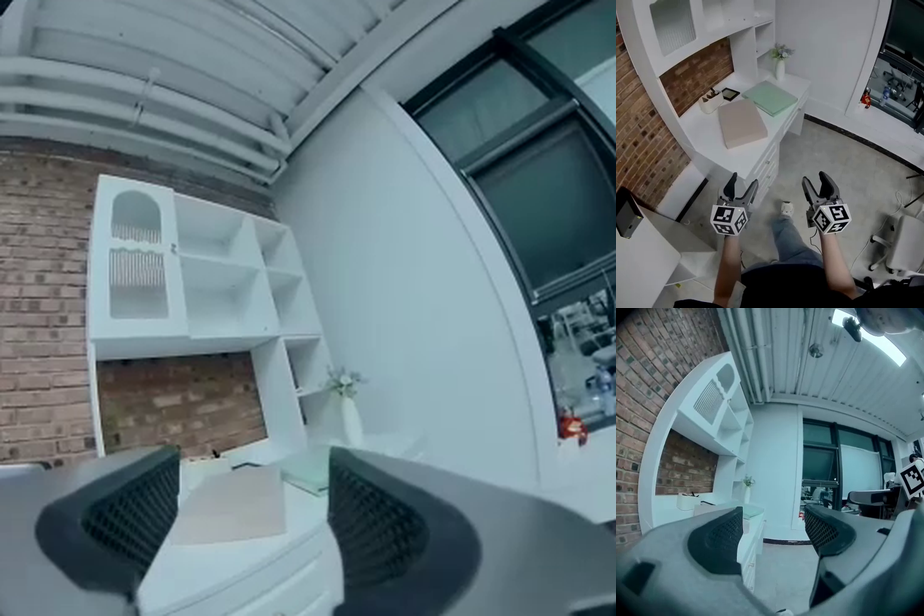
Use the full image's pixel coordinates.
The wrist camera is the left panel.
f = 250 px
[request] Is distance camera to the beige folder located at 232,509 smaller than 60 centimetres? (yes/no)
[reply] yes
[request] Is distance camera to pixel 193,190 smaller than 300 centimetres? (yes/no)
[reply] yes
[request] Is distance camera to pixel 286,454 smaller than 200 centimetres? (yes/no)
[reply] yes
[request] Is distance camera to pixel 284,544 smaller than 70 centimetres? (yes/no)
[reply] yes
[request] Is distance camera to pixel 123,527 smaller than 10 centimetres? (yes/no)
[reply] yes
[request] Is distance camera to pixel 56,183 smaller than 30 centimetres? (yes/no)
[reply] no
